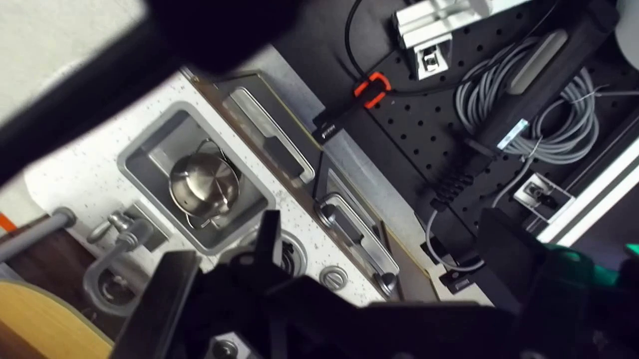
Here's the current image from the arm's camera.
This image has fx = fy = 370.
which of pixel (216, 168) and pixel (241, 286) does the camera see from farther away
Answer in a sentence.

Between pixel (241, 286) and pixel (216, 168), the one that lies farther from the camera is pixel (216, 168).

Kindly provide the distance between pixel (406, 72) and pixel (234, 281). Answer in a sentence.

Pixel (234, 281) lies at a distance from pixel (406, 72) of about 39.0 centimeters.

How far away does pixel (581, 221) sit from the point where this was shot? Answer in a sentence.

Relative to the camera, pixel (581, 221) sits at a depth of 43.7 centimeters.

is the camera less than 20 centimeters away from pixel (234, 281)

Yes

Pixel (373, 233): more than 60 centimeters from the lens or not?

Yes

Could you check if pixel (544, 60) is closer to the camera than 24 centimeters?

No

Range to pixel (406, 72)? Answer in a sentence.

The distance from the camera to pixel (406, 72) is 43.9 centimeters.

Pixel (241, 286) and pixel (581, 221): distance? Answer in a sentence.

Pixel (241, 286) and pixel (581, 221) sit about 47.2 centimeters from each other.

